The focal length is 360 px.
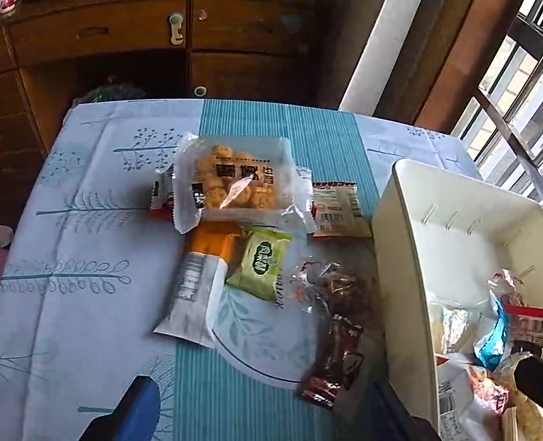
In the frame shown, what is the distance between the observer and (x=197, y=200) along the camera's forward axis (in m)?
0.30

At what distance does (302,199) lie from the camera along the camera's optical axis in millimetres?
332

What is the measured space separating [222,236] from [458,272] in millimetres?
281

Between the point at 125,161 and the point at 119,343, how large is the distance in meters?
0.23

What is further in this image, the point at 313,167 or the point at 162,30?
the point at 162,30

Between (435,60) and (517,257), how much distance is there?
439 mm

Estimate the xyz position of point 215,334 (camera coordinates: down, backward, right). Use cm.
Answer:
(10.0, -30.2, -4.9)

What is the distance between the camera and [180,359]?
282 mm

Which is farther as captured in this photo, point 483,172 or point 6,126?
point 6,126

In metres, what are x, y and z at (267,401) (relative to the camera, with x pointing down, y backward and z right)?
(0.150, -0.272, -0.003)

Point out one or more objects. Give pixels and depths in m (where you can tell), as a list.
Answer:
- dark brown wrapper (332, 366): 0.285 m
- red-and-white packet (338, 208): 0.397 m
- orange-and-white wrapper (198, 283): 0.308 m
- green packet (259, 263): 0.335 m
- clear biscuit pack (236, 182)

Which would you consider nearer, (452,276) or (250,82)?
(452,276)

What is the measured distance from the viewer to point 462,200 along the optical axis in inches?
15.39

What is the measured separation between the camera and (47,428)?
0.724 ft

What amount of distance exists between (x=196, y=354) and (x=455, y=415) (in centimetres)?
22.3

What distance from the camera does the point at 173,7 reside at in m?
0.74

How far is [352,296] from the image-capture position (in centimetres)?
31.8

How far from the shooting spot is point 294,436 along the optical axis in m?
0.26
